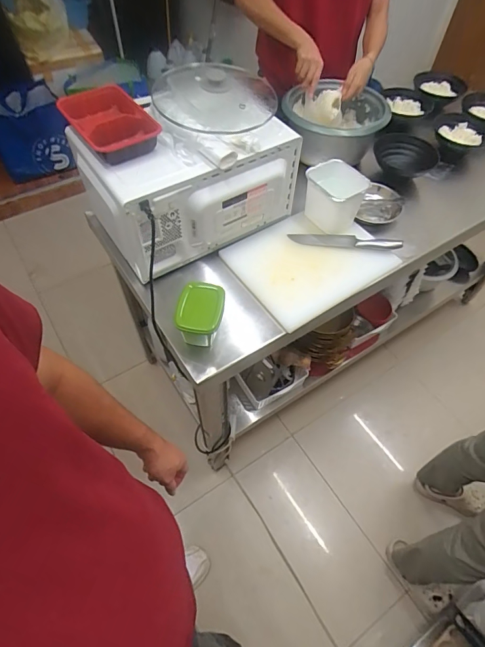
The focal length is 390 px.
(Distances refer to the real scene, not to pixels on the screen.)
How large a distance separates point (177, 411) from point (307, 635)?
2.852 ft

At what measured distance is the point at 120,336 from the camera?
2.21 metres

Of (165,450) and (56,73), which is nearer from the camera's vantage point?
(165,450)

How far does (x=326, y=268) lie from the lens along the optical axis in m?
0.95

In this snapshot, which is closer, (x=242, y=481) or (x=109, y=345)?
(x=242, y=481)

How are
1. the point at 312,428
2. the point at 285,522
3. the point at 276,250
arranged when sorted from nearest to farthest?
the point at 276,250, the point at 285,522, the point at 312,428

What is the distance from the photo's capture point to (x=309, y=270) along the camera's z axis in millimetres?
950

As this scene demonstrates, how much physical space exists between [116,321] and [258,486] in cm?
125.7

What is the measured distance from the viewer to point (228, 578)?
48.11 inches

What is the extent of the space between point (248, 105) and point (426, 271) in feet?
3.18

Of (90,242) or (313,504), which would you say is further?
(90,242)

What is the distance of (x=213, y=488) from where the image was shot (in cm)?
138.4

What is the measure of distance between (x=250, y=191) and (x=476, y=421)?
4.068 ft

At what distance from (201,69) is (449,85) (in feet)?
2.99

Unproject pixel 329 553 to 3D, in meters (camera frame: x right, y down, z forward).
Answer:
(0.286, 0.751, 1.289)

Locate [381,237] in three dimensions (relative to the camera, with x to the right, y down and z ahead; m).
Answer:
(0.352, -0.219, 1.001)

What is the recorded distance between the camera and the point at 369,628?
1164mm

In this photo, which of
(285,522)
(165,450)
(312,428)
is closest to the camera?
(165,450)

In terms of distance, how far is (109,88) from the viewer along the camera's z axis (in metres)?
0.88

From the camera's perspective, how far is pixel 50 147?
2.22 m

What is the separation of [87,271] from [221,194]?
1612mm

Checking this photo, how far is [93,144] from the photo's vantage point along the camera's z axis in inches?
30.74

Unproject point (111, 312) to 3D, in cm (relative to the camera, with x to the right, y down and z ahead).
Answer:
(-73.8, -6.1, 222.6)
